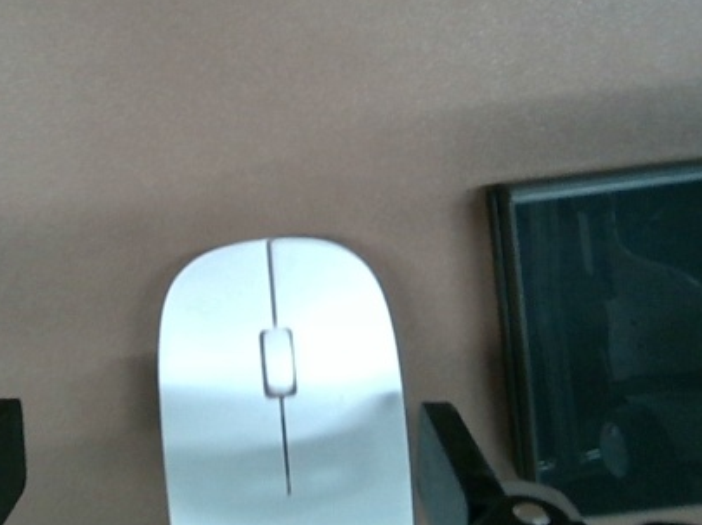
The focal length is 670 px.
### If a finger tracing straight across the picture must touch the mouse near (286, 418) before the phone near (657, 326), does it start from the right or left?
Left.

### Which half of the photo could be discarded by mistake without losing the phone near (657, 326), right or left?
Left.

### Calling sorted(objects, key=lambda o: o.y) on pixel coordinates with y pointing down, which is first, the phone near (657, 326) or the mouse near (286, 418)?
The phone.

